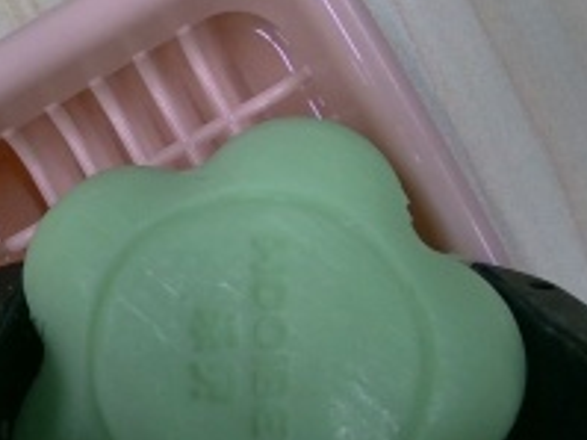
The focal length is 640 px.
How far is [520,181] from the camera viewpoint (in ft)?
0.455

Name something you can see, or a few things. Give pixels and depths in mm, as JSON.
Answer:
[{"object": "pink soap dish", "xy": [10, 122], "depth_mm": 99}, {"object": "green soap", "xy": [261, 388], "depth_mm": 67}]

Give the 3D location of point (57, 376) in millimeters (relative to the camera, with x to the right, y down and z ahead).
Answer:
(-27, 18, 69)

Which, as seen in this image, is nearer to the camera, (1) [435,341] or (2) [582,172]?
(1) [435,341]

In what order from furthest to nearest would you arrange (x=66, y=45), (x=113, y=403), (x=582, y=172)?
(x=582, y=172), (x=66, y=45), (x=113, y=403)

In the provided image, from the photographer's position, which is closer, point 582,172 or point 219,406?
point 219,406

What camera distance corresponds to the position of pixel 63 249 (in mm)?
70

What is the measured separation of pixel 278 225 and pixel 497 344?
2.8cm

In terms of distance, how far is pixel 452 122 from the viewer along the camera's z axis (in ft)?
0.450

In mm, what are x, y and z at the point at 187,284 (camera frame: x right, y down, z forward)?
(-12, 7, 68)

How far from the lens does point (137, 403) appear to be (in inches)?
2.61

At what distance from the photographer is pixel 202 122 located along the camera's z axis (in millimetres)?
112

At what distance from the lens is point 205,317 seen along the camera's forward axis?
67 millimetres

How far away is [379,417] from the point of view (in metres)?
0.068

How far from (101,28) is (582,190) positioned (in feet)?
0.327

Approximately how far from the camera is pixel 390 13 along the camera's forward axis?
0.136m

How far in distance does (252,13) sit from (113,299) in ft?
0.193

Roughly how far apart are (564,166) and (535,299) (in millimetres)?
60
